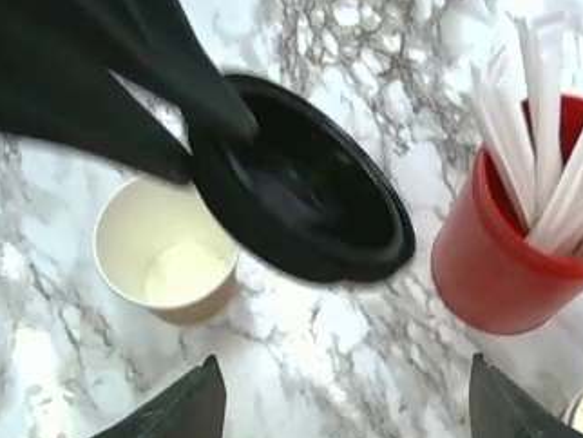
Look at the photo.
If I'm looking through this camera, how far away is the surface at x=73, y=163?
About 55.8 centimetres
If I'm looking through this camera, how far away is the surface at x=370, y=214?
About 24.5 centimetres
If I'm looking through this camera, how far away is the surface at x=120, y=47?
About 18.8 centimetres
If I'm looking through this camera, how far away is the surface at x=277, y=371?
About 49.3 centimetres
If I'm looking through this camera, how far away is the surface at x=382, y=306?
About 51.1 centimetres
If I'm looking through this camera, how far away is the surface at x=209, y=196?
About 21.4 centimetres
